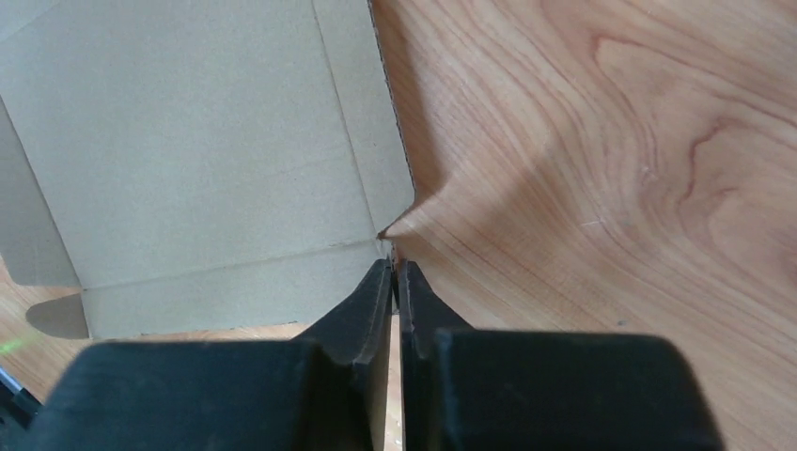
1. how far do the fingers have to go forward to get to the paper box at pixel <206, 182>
4.4 centimeters.
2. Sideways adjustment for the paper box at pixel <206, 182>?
7.6 centimeters left.
